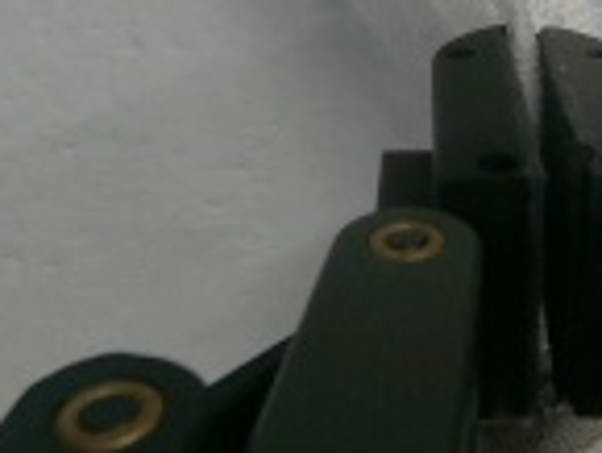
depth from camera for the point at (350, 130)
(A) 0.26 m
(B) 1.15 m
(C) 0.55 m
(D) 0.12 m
D
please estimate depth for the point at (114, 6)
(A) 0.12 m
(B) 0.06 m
A
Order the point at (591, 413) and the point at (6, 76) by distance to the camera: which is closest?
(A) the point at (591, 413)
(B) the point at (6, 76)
A
